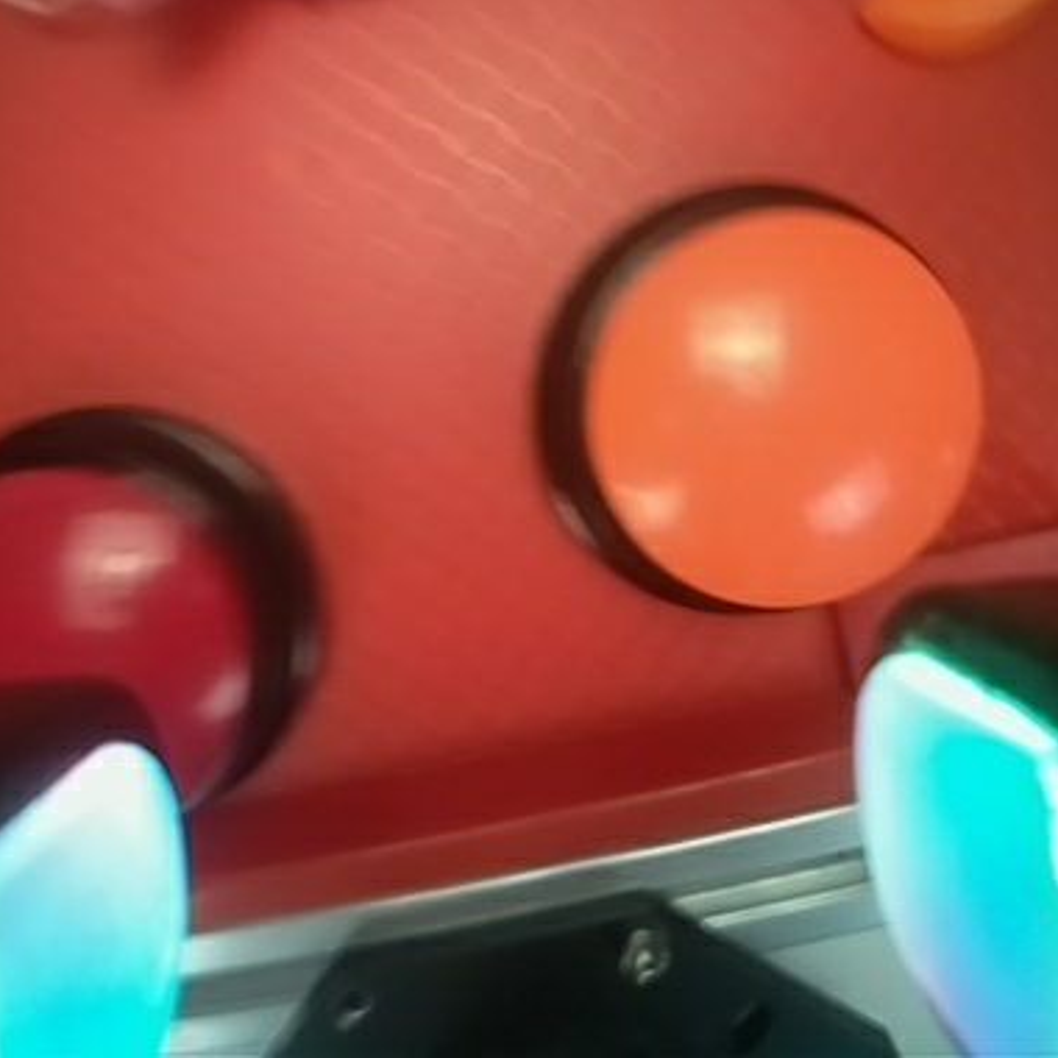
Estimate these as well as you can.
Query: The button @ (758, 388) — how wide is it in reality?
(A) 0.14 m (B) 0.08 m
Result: (B) 0.08 m
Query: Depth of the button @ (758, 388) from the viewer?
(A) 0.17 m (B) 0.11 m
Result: (A) 0.17 m
